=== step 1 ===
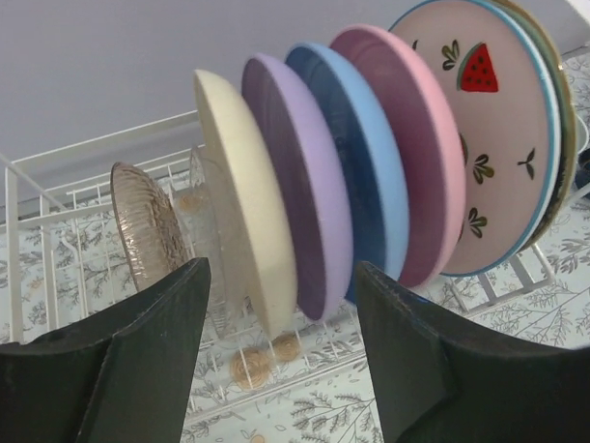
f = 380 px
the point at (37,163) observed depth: 35.1 cm
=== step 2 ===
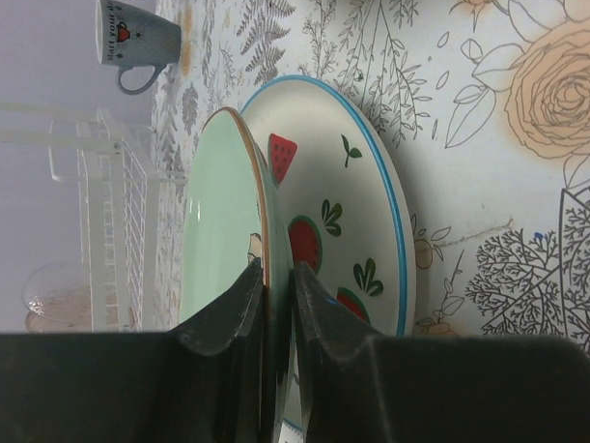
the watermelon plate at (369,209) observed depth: 17.9 cm
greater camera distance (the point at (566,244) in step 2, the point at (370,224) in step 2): the point at (370,224) in step 2
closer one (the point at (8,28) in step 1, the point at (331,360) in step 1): the point at (8,28) in step 1
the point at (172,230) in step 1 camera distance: 29.7 cm
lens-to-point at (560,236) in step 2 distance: 11.9 cm
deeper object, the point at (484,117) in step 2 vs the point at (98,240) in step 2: the point at (98,240) in step 2
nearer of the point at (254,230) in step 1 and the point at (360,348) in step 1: the point at (254,230) in step 1
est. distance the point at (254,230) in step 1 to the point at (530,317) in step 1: 35.3 cm
